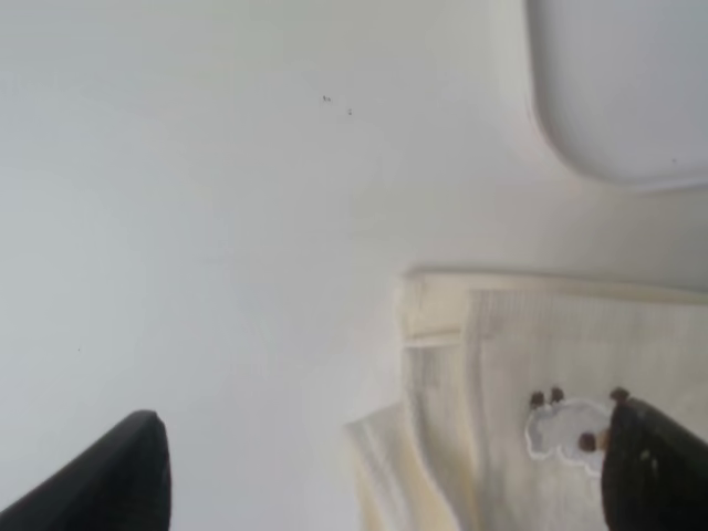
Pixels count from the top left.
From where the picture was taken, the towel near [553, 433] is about 24 centimeters away.
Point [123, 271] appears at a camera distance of 24 centimeters.
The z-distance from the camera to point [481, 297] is 23 centimeters.
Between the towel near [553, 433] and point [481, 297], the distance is 5 centimeters.
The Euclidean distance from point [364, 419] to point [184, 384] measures 6 centimeters.
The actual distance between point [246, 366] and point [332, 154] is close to 8 centimeters.
